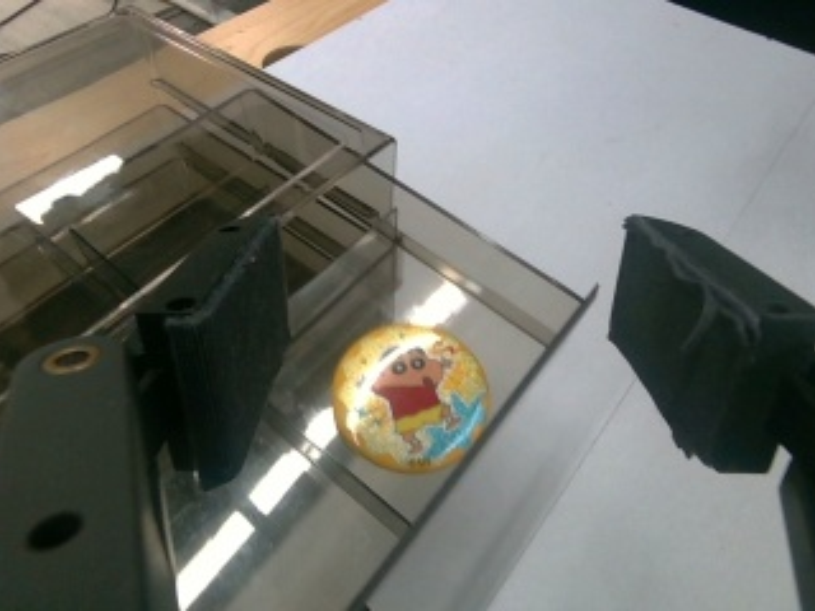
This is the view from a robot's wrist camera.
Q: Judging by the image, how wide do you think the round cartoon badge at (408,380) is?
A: 0.042 m
